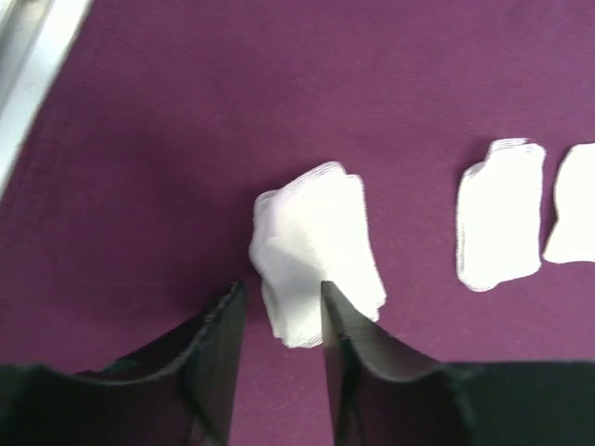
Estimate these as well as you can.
Q1. If I'm looking through this camera, how far away is pixel column 334, row 89 (millimeters)?
A1. 134 mm

Q2. What's the distance to pixel column 445, row 101 from the camera position (millimeters)?
A2. 151 mm

Q3. Pick the farther one: pixel column 575, row 129 or pixel column 198, row 254.
A3. pixel column 575, row 129

